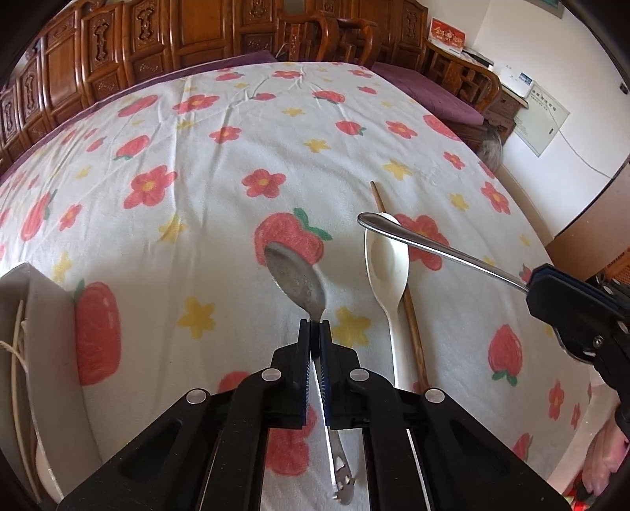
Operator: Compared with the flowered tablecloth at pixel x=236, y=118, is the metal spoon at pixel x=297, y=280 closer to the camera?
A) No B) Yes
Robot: B
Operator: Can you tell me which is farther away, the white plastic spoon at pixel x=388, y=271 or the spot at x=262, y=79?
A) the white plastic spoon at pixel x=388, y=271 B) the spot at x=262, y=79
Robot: B
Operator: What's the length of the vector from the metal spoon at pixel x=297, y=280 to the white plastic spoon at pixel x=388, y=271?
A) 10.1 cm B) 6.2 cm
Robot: B
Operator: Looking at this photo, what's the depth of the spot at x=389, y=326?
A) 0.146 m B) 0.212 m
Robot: A
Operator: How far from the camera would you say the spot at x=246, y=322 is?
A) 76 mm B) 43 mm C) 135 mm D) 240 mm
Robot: C
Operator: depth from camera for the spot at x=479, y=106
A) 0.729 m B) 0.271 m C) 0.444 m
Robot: A
